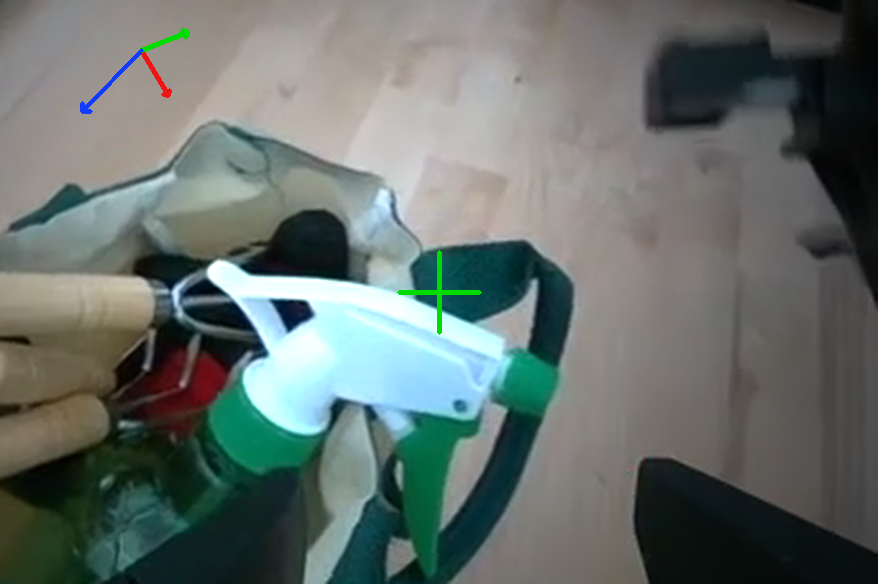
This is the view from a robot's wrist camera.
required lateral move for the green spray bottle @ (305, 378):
left
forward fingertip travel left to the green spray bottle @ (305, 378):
4.0 inches
